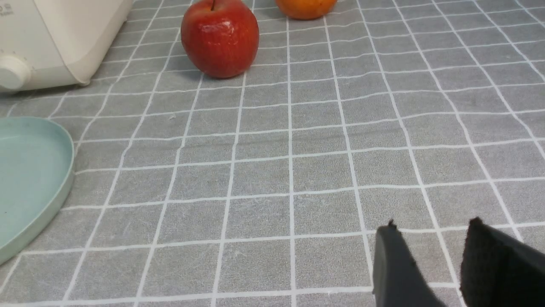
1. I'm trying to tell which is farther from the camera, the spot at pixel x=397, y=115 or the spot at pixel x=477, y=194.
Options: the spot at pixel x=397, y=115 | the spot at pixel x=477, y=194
the spot at pixel x=397, y=115
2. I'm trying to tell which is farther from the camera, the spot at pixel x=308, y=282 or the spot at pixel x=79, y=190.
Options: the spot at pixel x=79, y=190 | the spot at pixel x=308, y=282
the spot at pixel x=79, y=190
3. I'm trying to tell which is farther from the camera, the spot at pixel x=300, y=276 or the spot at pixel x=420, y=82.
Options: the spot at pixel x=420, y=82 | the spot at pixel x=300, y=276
the spot at pixel x=420, y=82
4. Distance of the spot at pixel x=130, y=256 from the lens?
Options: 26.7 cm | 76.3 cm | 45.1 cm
26.7 cm
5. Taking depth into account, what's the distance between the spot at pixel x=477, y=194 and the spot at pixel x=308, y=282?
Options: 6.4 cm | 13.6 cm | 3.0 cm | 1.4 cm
13.6 cm
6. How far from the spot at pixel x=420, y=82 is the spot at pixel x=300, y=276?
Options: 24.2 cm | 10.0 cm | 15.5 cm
24.2 cm
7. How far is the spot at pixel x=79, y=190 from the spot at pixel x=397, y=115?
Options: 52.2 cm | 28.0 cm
28.0 cm
